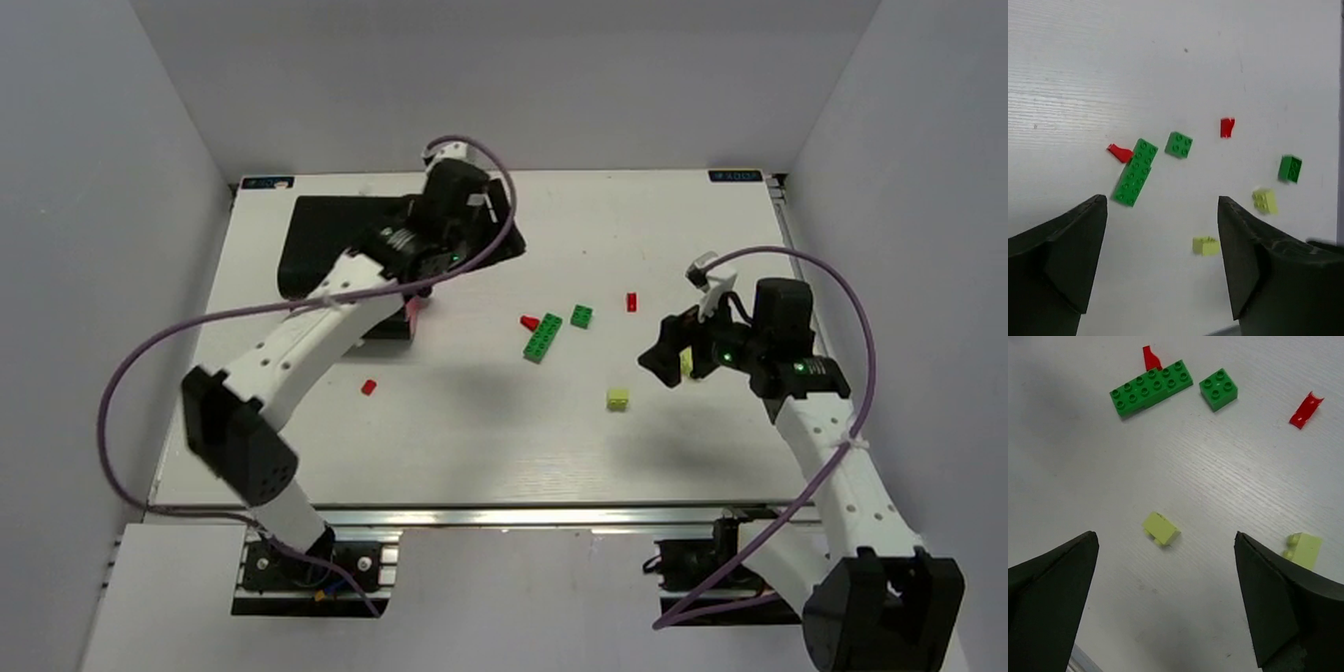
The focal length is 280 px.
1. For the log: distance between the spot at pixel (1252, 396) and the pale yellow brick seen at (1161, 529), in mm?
184 mm
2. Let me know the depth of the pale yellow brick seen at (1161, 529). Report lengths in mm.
279 mm, roughly.
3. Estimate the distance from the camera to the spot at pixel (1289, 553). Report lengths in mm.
Around 256 mm.
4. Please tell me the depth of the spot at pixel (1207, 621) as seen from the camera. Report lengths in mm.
Looks like 287 mm.
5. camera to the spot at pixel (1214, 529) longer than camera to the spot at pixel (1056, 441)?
No
